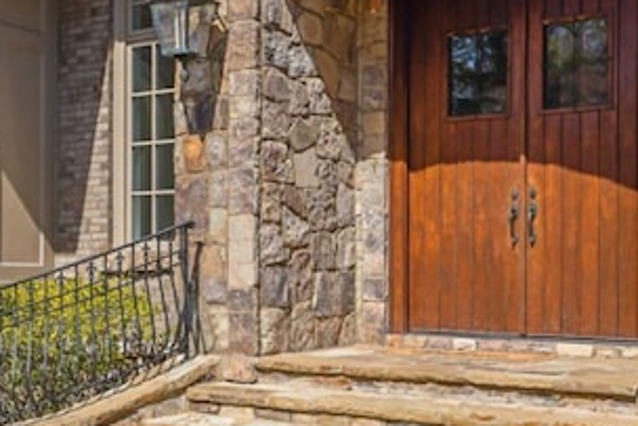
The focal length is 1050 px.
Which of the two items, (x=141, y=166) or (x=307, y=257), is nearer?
(x=307, y=257)

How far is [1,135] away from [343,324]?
2937 millimetres

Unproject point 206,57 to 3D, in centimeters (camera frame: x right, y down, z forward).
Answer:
(-62, -85, 574)

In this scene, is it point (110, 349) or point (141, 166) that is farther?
point (141, 166)

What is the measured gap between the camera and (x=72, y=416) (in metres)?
5.03

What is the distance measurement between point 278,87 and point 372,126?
2.83 feet

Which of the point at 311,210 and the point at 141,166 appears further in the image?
the point at 141,166

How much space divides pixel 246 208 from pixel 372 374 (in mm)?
1125

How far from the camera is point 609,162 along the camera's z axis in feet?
19.3

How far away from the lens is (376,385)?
524 centimetres

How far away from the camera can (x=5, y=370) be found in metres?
6.09

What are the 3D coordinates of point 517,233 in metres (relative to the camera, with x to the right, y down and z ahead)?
(1.15, 0.12, 6.14)

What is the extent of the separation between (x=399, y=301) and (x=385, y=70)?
1.42 m

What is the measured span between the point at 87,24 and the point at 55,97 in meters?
0.60

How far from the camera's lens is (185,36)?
5634 mm

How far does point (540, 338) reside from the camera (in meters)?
6.04

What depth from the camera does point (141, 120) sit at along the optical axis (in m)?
7.51

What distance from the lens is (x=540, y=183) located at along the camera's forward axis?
6.08 m

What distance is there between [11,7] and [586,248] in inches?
173

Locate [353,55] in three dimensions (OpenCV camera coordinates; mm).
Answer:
(211, -968, 6510)

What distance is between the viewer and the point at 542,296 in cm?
605
